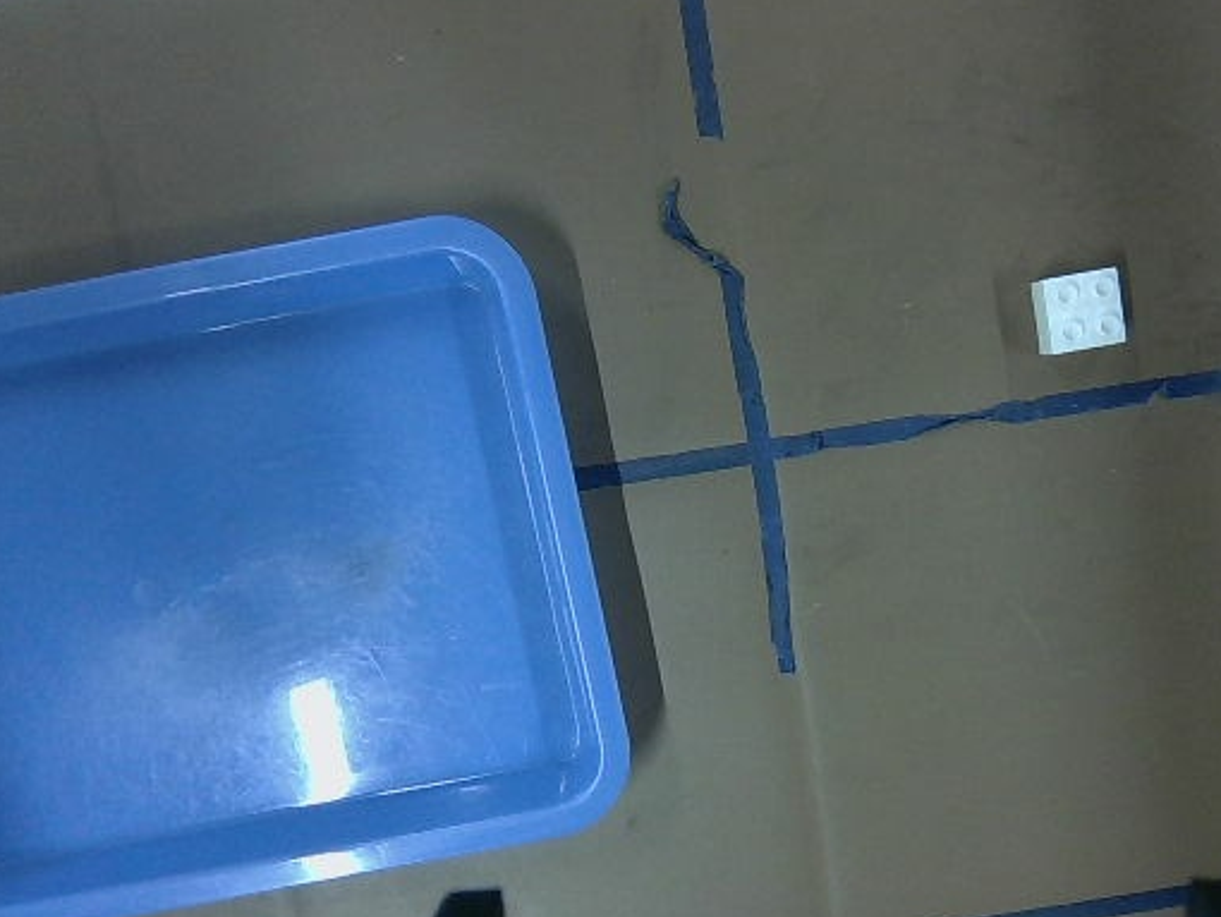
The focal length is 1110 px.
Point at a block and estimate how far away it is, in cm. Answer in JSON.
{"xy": [1080, 307], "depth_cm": 46.4}
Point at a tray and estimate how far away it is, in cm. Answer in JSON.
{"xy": [604, 726], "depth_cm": 47.3}
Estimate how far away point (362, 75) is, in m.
0.460
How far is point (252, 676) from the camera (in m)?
0.496
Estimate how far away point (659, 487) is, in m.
0.489
